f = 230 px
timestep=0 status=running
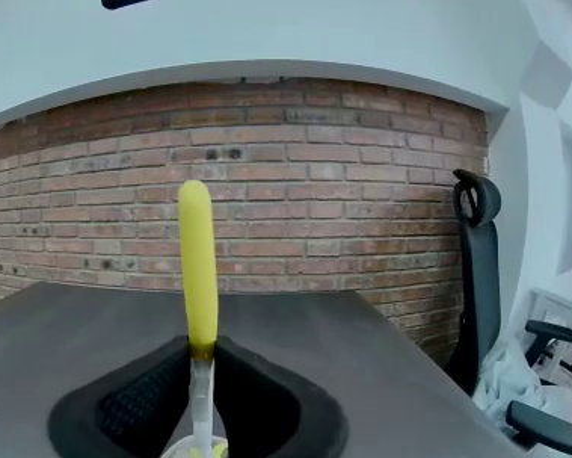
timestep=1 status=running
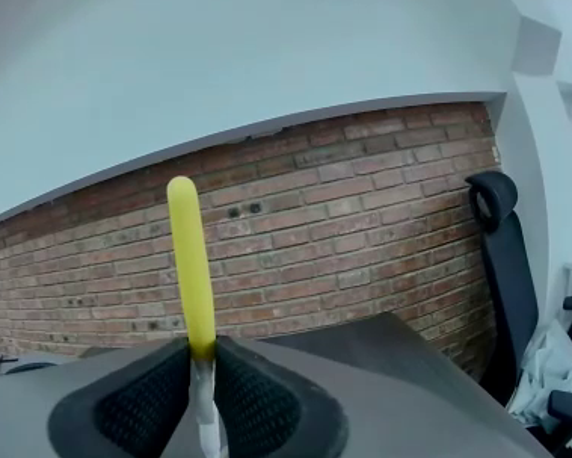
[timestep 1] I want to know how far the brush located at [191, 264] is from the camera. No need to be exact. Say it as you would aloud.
nine centimetres

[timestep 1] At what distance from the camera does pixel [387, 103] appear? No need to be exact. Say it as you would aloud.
sixty-eight centimetres

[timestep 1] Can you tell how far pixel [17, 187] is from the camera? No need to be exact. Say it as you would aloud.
forty-eight centimetres

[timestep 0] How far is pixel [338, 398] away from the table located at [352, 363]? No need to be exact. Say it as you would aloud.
ten centimetres

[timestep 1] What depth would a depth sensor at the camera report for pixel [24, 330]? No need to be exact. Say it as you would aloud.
sixty-two centimetres

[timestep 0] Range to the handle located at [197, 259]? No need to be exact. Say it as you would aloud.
nine centimetres

